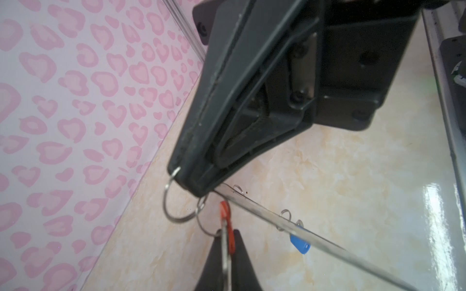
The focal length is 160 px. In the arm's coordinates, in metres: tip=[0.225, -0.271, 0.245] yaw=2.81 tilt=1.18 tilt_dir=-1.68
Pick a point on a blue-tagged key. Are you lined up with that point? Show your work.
Blue-tagged key: at (301, 245)
Spot straight below the gripper: (295, 264)
Gap right in the picture ≈ 0.017 m
Gap up in the picture ≈ 0.024 m
Picture right, in the arm's axes = (cos(yaw), sin(yaw)) = (cos(2.81), sin(2.81)) = (-0.946, 0.326)
Picture up, in the arm's axes = (-sin(yaw), cos(yaw)) = (-0.326, -0.946)
Move = gap right * picture right + gap up * picture up = 0.017 * (-0.946, 0.326) + 0.024 * (-0.326, -0.946) = (-0.024, -0.017) m
New position = tip + move = (0.225, -0.271) + (-0.024, -0.017) = (0.201, -0.288) m
Distance to move = sqrt((-0.024)^2 + (-0.017)^2) = 0.029 m
Lined up (within 0.02 m)? 0.029 >= 0.02, so no
